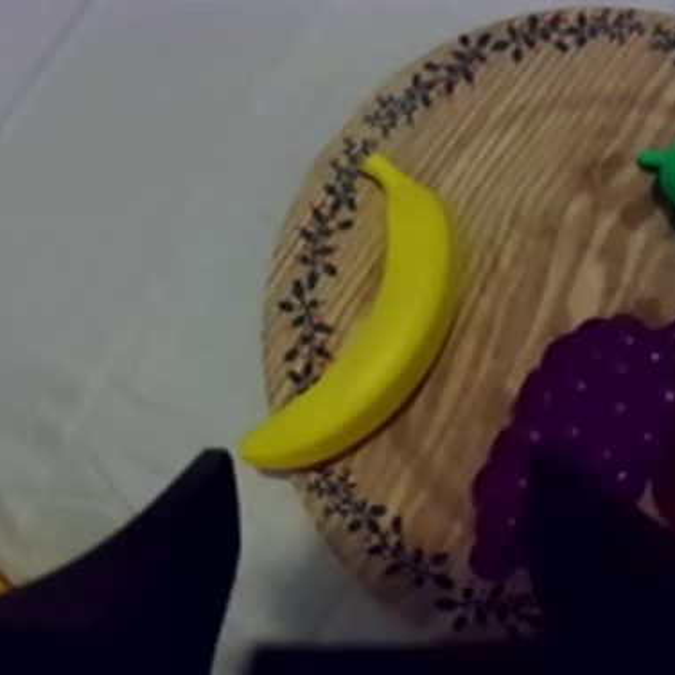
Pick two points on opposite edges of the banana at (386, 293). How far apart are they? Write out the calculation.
Actual size: about 13.4 cm
Edge pixels: (312, 464), (430, 192)
Apparent size = sqrt((430 - 312)^2 + (464 - 192)^2) = 296 px
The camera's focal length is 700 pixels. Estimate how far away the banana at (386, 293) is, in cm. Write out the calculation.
Depth = focal length * actual size / apparent size = 700 * 13.4 / 296 = 31.7 cm
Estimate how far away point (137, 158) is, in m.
0.404
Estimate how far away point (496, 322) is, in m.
0.322
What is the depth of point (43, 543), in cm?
37.3
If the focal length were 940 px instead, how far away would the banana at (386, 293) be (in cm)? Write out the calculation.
Depth = focal length * actual size / apparent size = 940 * 13.4 / 296 = 42.6 cm
